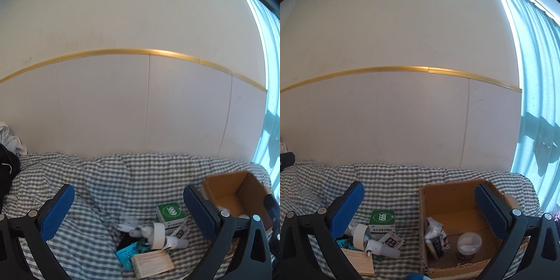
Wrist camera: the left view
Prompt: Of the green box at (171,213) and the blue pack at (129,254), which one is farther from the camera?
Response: The green box.

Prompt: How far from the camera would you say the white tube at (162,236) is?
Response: 27.9 centimetres.

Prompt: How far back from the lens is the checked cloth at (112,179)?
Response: 48.2 centimetres.

